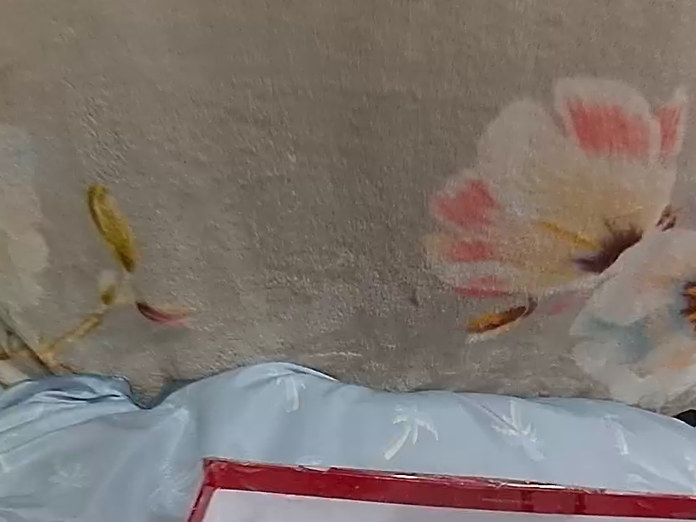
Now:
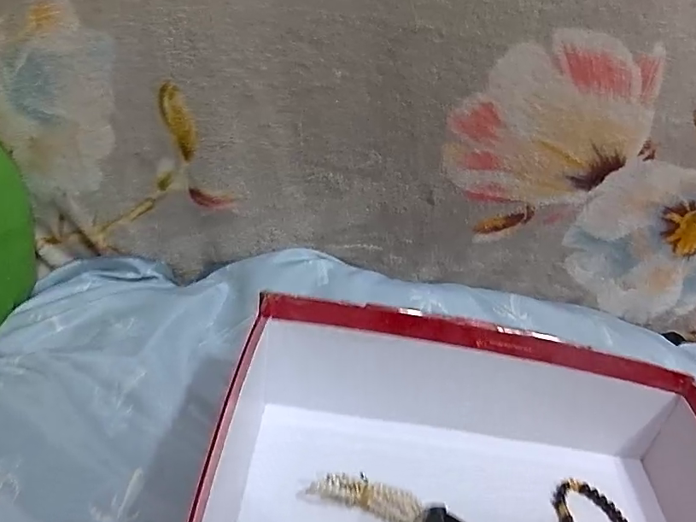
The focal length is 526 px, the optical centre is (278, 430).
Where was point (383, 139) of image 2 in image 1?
[352, 234]
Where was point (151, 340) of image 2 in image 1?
[97, 493]
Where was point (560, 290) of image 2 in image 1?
[568, 382]
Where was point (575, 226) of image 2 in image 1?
[584, 313]
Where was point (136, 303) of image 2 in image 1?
[84, 442]
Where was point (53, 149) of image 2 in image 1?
out of view
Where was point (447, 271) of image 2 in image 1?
[437, 375]
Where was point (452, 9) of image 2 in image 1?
[426, 66]
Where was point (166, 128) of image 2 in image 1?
[101, 237]
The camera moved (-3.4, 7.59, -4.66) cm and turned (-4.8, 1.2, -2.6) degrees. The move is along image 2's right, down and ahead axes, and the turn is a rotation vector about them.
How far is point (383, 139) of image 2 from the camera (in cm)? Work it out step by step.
Same point in image 1: (352, 234)
Lens distortion: too large to triangulate
Depth: about 36.8 cm
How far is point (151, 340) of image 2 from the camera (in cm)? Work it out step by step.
Same point in image 1: (97, 493)
Lens distortion: too large to triangulate
Depth: about 38.2 cm
